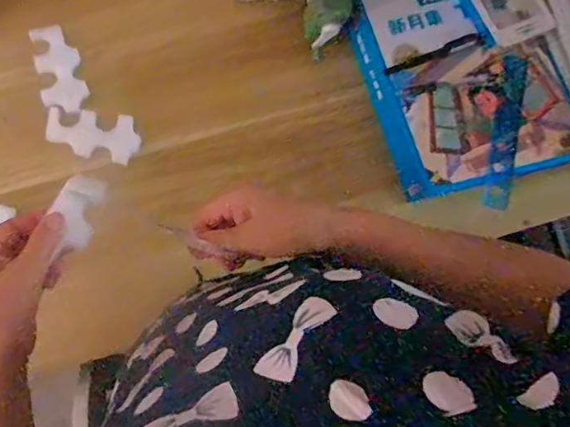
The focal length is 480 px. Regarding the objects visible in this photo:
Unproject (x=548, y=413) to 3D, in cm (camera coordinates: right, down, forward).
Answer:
(10.8, 8.5, 24.3)

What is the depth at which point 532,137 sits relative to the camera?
2.266ft

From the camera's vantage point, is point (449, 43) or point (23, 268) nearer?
point (23, 268)

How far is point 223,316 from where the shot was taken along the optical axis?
34.5 centimetres

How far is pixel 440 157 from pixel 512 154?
0.317 feet

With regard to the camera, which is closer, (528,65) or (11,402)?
(11,402)

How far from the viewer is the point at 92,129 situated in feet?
2.005

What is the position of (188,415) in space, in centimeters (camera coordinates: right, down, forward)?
(-5.7, 11.2, 27.3)

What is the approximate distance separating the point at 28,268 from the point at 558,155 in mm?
643

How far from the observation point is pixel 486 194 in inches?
25.67

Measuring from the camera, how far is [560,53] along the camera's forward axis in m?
0.708

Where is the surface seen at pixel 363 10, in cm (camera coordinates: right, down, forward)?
(9.9, -27.6, 66.1)

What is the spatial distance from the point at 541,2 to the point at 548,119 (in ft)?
0.526

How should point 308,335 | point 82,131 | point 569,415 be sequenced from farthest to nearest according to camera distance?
point 82,131 > point 308,335 > point 569,415

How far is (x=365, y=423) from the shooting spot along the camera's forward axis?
247mm

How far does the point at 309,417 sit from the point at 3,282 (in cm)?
24.8

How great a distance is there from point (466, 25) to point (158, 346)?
1.879 ft

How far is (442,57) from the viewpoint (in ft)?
2.205

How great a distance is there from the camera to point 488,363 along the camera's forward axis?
269 millimetres

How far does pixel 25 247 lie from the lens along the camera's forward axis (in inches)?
14.15

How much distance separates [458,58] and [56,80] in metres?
0.541

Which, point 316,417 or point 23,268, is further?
point 23,268

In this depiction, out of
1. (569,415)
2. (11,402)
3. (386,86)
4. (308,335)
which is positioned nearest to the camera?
(569,415)
